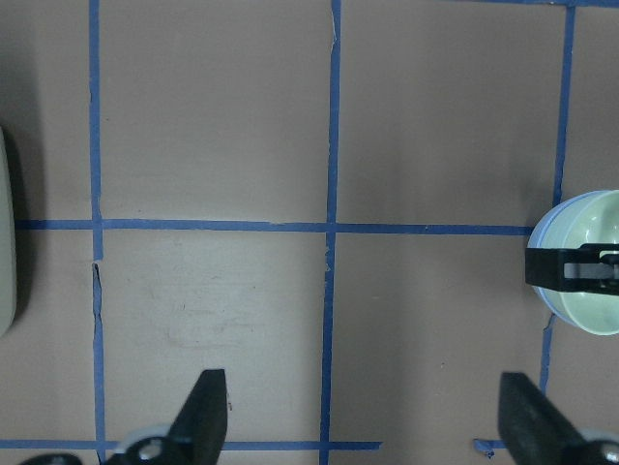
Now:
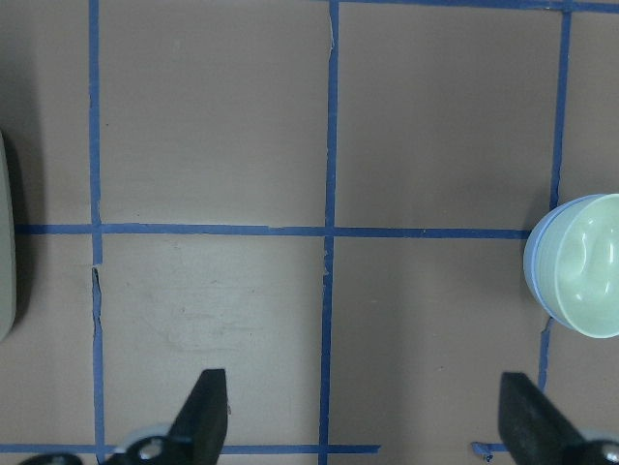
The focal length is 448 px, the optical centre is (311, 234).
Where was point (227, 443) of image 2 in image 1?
[228, 439]
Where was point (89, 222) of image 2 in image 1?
[90, 217]
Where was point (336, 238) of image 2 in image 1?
[337, 234]
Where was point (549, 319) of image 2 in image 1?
[552, 316]
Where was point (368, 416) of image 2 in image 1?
[369, 412]
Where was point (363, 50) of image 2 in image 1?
[365, 45]
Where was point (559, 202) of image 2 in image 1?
[562, 199]
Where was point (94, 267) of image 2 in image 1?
[94, 263]
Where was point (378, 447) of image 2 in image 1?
[379, 443]
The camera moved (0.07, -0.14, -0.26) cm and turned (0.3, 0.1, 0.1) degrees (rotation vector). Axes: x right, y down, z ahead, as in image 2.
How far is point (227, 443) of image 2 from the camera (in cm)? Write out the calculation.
Same point in image 1: (228, 439)
Lens distortion: small
With the camera's turn undone = (228, 439) rotated by (-0.3, -0.1, -0.1) degrees = (227, 442)
Disparity in y = 442 − 443 = -1 px, too small to triangulate
Estimated depth ≈ 49.2 cm
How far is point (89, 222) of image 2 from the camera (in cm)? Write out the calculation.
Same point in image 1: (90, 217)
Lens distortion: small
With the camera's turn undone = (90, 217) rotated by (-0.3, -0.1, -0.1) degrees = (89, 220)
Disparity in y = 220 − 222 = -2 px, too small to triangulate
Estimated depth ≈ 46.6 cm
